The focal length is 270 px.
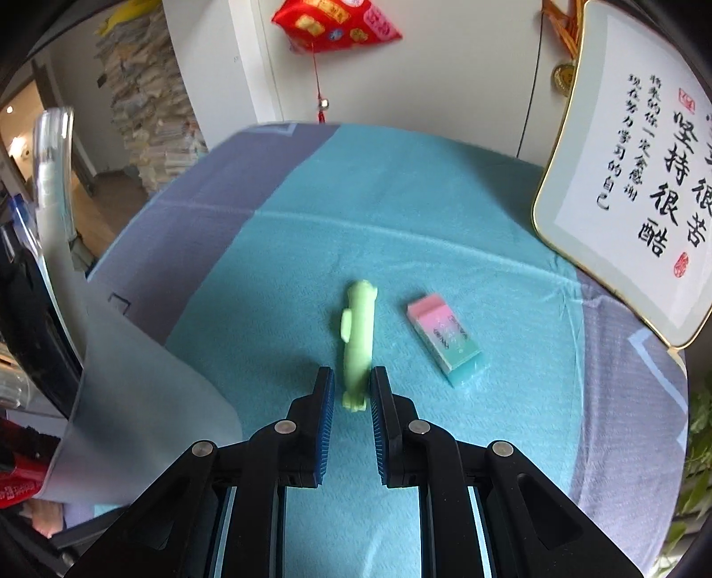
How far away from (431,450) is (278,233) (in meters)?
0.168

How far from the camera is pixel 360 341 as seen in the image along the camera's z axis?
0.421 ft

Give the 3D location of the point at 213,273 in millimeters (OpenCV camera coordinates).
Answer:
(-96, -21, 171)

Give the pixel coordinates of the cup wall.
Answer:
(134, 378)

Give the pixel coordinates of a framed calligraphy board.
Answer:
[632,178]

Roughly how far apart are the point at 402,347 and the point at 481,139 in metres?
0.457

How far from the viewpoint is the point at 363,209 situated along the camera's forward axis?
0.628 ft

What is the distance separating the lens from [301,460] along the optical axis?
0.067 metres

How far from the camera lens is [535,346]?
0.126 metres

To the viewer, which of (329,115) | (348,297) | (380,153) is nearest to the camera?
(348,297)

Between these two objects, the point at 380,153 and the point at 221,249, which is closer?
the point at 221,249

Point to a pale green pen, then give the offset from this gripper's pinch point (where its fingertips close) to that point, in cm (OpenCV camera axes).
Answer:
(358, 329), offset (0.1, -2.4, 0.2)

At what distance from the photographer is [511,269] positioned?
15.4 centimetres

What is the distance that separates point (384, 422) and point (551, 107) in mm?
515

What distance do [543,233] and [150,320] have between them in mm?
288

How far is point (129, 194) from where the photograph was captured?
1.346 meters

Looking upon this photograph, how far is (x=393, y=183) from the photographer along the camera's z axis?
208 millimetres

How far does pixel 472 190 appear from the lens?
200mm

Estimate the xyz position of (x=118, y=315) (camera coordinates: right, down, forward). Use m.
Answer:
(-0.185, 0.010, 0.156)

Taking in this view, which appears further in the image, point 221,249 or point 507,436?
point 221,249
